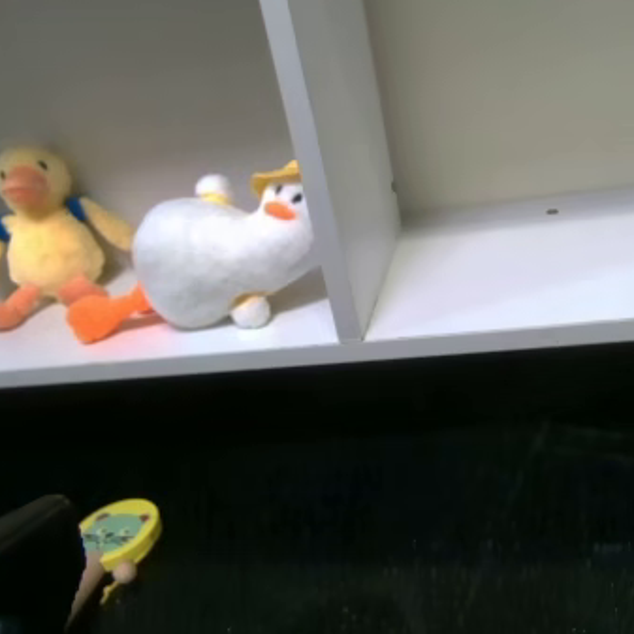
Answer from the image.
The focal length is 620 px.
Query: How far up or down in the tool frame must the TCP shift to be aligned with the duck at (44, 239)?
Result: 0.081 m down.
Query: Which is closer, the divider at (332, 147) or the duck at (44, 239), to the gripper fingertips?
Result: The divider.
